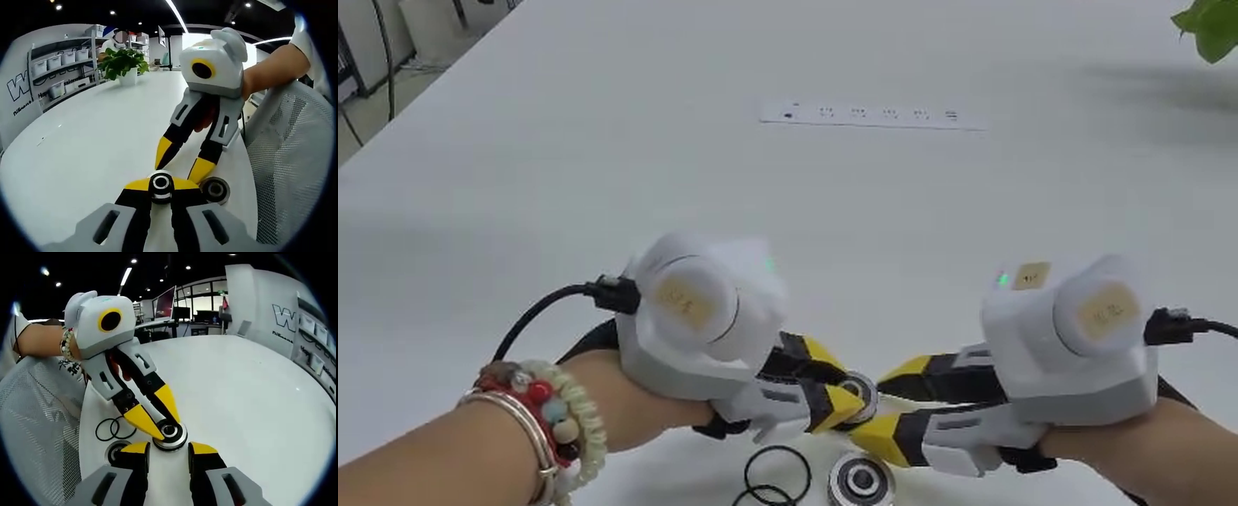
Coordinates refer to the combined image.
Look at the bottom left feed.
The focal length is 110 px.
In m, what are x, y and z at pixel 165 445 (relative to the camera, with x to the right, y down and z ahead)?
(-0.004, 0.064, 0.112)

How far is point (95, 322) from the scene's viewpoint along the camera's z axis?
0.241 feet

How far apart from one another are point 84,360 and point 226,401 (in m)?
0.228

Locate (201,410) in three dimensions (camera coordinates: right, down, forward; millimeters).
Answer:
(52, 37, 172)

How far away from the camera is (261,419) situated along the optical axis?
0.139m

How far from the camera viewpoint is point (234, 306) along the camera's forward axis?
1448 mm

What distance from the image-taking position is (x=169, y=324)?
0.619m

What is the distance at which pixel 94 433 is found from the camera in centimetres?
13.8

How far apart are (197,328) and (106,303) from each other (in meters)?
2.089

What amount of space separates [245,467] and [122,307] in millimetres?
229

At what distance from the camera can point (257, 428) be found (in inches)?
5.03

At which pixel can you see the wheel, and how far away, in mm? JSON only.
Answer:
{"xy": [171, 435], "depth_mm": 118}

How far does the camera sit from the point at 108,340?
0.330 ft

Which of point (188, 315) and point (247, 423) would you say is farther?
point (188, 315)

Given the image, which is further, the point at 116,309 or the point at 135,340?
the point at 135,340

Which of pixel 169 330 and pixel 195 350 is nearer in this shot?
pixel 195 350

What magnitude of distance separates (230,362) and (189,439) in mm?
304

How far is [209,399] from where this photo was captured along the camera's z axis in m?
0.192
